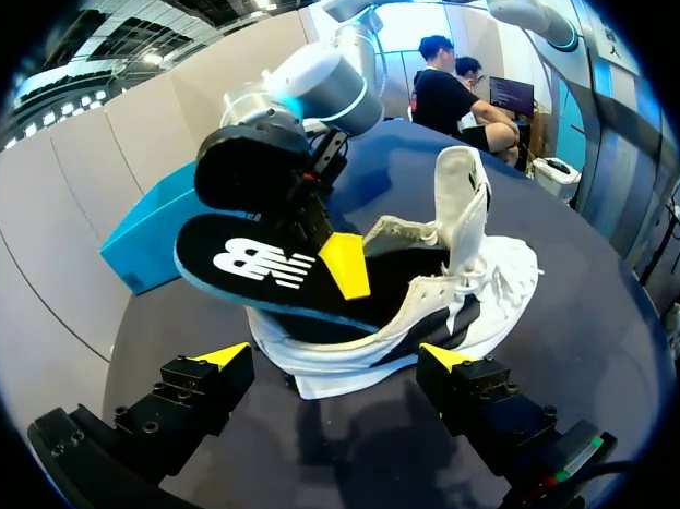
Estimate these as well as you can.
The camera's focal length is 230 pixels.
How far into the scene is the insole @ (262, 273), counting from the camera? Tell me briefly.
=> Close to 4.3 in.
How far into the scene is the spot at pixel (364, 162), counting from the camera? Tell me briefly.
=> Close to 22.0 in.
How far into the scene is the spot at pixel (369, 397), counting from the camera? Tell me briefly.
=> Close to 7.0 in.
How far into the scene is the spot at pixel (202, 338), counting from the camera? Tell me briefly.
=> Close to 10.2 in.
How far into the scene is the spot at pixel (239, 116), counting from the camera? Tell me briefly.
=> Close to 8.0 in.
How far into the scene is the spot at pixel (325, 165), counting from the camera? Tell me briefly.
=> Close to 6.4 in.
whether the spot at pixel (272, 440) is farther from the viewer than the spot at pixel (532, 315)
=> No.
